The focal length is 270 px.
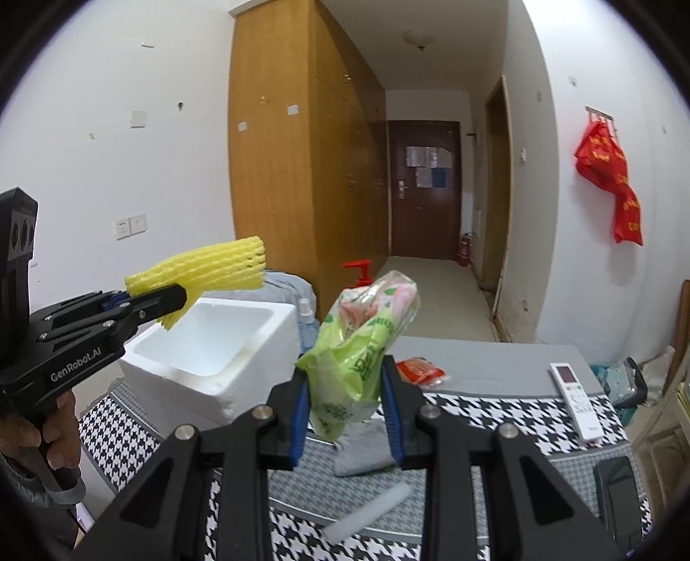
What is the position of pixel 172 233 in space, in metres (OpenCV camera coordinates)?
(-0.895, -0.313, 1.134)

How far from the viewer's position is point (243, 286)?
0.191 m

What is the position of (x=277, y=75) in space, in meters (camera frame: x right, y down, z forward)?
(-0.396, -1.273, 1.115)

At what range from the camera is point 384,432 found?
28.7 centimetres

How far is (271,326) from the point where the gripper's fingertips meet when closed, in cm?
17.4

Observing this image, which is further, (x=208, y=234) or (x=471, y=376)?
(x=208, y=234)

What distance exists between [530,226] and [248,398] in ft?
5.442

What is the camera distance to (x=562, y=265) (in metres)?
0.963

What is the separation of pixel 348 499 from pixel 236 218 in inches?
65.95

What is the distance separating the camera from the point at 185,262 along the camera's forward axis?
0.163 m

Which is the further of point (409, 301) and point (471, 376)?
point (471, 376)

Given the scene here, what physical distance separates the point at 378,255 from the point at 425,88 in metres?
2.582

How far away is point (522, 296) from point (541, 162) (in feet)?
2.686

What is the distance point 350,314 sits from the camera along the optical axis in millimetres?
116

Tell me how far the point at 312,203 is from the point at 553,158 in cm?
130.8

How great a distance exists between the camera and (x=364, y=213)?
2.422 metres

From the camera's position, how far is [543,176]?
3.291 ft

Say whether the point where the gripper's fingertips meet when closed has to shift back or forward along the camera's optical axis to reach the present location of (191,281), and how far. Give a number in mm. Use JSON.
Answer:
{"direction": "forward", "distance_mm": 35}

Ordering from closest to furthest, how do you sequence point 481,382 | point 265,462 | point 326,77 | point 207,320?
1. point 265,462
2. point 207,320
3. point 481,382
4. point 326,77

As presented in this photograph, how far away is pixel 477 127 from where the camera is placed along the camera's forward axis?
2441mm

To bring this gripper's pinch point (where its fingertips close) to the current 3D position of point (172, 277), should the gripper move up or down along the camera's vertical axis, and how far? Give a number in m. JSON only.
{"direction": "up", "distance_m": 0.048}

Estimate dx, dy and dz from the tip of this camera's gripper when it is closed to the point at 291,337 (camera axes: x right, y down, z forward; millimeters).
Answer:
(-67, 17, 185)

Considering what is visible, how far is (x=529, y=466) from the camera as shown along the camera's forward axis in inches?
1.89

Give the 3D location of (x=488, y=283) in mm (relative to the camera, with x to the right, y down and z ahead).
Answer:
(1536, -112, 2540)

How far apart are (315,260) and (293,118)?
83.5 cm

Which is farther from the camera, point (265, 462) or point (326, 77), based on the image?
point (326, 77)

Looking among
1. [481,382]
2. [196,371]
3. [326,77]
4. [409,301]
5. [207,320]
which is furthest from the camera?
[326,77]
